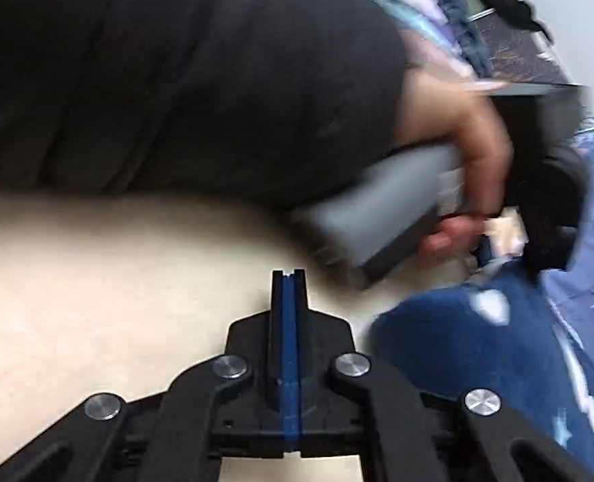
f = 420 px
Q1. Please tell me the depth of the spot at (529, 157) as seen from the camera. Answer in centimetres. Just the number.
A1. 17.8

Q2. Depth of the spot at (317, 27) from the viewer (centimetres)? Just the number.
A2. 10.2

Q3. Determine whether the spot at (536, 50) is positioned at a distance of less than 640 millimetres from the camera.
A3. No

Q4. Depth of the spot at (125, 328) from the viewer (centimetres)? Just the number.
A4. 10.2

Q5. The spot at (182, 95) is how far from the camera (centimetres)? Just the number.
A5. 9.0

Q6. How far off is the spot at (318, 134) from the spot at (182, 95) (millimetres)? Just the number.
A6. 45

